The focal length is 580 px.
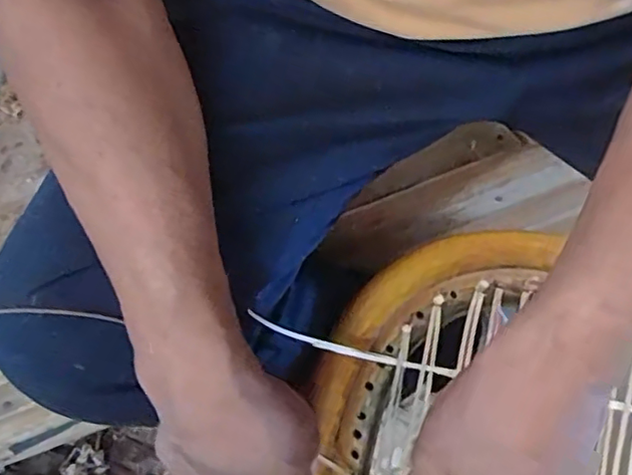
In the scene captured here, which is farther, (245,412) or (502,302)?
(502,302)

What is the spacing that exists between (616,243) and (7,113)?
15.51 inches

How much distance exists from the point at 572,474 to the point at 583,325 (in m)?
0.079

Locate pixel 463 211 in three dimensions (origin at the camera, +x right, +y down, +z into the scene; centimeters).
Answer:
(12.9, -2.6, 54.3)

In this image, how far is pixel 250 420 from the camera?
0.810 feet

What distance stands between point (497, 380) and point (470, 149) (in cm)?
26.5

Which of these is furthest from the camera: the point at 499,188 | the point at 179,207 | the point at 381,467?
the point at 499,188

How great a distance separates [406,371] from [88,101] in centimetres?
24.3

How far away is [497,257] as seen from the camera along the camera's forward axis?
1.225 feet

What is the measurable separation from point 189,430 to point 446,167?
1.071 feet

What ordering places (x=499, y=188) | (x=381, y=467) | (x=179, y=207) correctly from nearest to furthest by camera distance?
1. (x=179, y=207)
2. (x=381, y=467)
3. (x=499, y=188)

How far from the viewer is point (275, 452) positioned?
257mm

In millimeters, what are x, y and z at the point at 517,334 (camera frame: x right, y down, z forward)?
(85, 41, 272)

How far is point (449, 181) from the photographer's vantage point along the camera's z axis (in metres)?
0.521

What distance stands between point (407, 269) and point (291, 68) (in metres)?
0.146

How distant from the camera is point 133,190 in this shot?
0.774ft

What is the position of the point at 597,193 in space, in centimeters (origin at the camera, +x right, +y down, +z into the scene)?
(12.1, -2.1, 27.3)

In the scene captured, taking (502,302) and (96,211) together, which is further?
(502,302)

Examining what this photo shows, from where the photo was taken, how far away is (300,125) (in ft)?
1.059

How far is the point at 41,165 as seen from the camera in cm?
38.7

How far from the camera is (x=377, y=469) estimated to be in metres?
0.364

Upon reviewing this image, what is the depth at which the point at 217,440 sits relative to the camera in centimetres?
25.0
